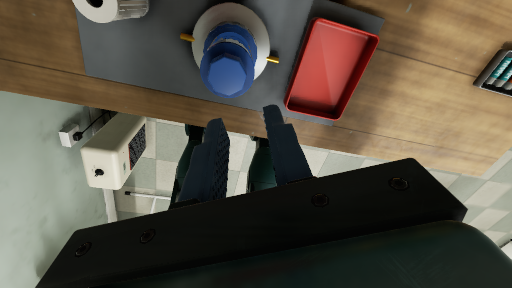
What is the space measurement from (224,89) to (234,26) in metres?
0.122

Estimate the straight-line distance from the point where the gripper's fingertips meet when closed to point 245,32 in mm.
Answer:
199

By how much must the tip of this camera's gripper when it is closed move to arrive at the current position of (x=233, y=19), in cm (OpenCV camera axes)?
(-2.5, -16.7, 16.4)

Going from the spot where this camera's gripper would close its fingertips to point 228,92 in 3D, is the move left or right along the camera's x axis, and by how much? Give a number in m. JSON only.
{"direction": "left", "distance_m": 0.021}

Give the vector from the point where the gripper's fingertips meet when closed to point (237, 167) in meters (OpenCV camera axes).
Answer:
(-0.132, 0.191, 1.483)

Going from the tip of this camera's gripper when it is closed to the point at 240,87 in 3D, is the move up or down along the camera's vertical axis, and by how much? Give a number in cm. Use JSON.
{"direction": "up", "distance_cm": 4.4}

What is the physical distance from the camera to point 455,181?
1.873 metres

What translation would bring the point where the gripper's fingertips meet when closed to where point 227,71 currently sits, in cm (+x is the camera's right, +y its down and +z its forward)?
(-2.1, -5.7, 6.1)

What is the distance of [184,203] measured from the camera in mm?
84

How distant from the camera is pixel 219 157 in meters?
0.119

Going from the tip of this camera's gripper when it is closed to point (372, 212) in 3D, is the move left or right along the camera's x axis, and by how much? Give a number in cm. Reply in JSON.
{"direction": "right", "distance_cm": 3.5}

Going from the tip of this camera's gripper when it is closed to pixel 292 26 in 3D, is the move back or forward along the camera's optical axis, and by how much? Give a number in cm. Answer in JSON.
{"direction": "forward", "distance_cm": 19.3}

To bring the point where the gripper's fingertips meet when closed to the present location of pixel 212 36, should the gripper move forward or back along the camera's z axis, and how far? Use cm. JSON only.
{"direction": "forward", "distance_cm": 14.1}

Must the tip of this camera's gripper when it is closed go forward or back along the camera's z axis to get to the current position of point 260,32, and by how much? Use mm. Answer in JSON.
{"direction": "forward", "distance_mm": 178}

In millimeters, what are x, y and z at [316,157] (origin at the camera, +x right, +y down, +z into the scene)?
(454, 101, 1631)

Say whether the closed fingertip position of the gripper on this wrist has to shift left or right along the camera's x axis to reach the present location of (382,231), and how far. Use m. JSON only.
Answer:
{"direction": "right", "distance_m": 0.037}

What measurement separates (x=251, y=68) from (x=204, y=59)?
0.161 feet

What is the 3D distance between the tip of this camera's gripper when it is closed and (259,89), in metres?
0.260

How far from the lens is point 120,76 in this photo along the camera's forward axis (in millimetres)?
369
